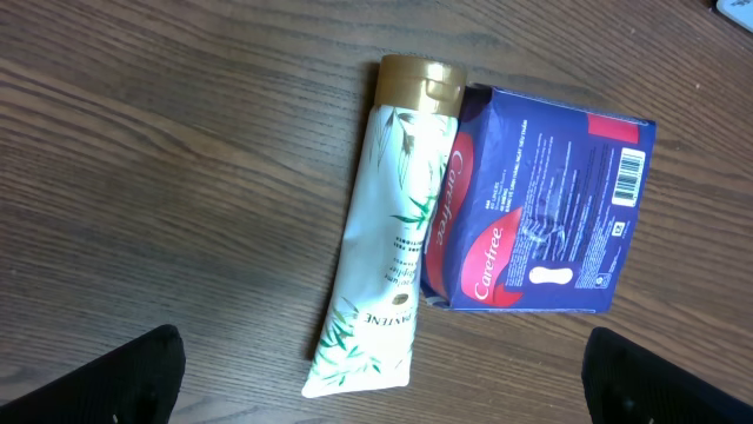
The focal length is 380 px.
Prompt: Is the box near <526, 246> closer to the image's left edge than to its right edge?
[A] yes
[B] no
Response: [B]

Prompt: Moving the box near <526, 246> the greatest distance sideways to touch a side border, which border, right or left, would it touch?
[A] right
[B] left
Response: [B]

